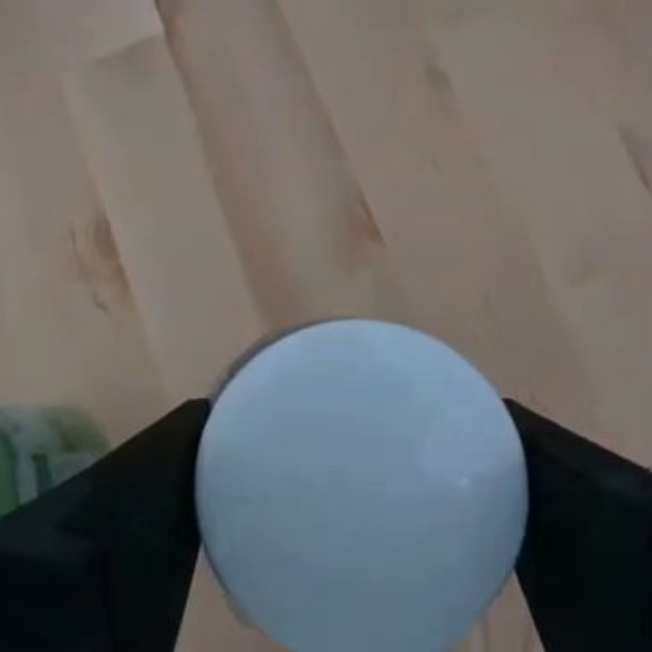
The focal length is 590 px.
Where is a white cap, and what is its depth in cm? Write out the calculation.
Pixel: (361, 489)
Opposite edges: (196, 486), (526, 486)
Size in pixels = 526 − 196 = 330 px
Actual size ≈ 4.2 cm
Depth = focal length × actual size / size in pixels = 590 × 4.2 / 330 = 7.5 cm
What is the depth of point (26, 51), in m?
0.245
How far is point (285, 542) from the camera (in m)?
0.070
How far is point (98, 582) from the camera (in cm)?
5.8
